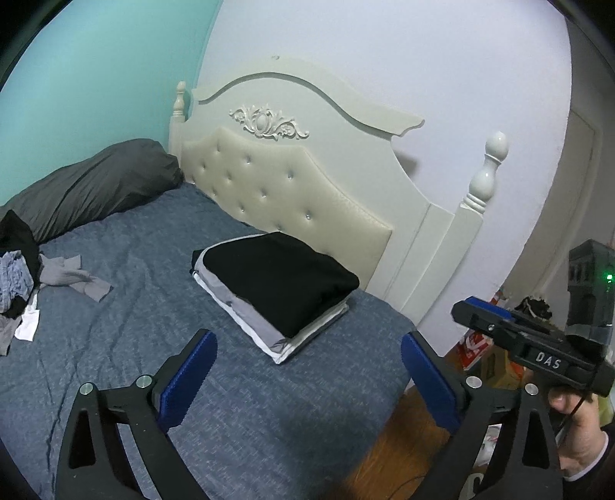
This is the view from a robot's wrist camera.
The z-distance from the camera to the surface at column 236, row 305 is 46.7 centimetres.
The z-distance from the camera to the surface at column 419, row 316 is 63.7 centimetres.
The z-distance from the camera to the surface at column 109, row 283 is 51.2 centimetres.
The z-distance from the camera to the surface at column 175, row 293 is 57.0 centimetres.
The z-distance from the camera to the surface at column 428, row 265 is 58.1 centimetres.
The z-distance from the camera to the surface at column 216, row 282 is 50.4 centimetres.
